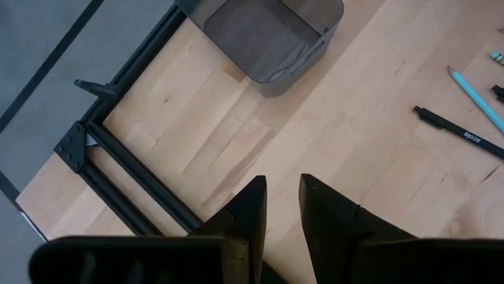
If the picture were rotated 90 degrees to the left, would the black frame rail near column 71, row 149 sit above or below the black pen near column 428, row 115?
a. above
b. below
b. below
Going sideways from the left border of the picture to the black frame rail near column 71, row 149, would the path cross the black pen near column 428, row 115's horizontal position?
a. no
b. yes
a. no
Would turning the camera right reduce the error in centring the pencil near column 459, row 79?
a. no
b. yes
b. yes
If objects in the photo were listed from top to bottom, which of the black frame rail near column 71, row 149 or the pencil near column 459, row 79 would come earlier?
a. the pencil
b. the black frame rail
a. the pencil
